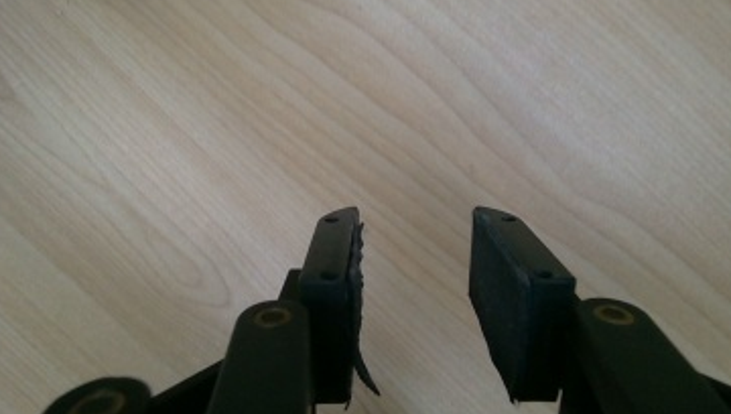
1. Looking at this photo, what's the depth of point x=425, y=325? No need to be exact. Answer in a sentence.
From where the picture was taken, point x=425, y=325 is about 17cm away.
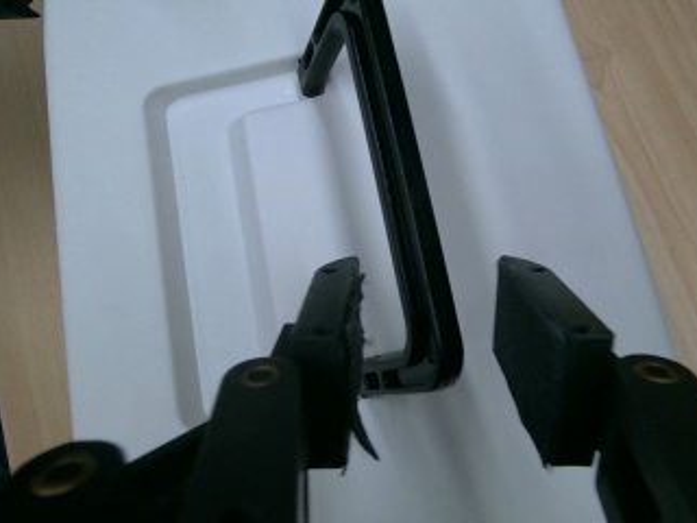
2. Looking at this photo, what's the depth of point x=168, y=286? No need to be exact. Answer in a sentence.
From where the picture was taken, point x=168, y=286 is about 16cm away.
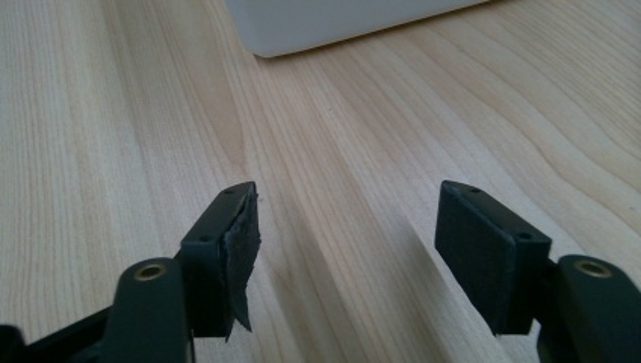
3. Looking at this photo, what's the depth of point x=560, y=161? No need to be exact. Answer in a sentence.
From where the picture was taken, point x=560, y=161 is about 12cm away.
